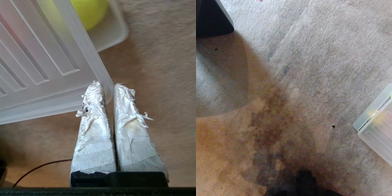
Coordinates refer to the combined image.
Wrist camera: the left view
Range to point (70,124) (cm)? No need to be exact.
43
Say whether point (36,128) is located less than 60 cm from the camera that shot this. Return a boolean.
True
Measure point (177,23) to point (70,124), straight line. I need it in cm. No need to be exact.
31
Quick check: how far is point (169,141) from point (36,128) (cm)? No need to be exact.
35
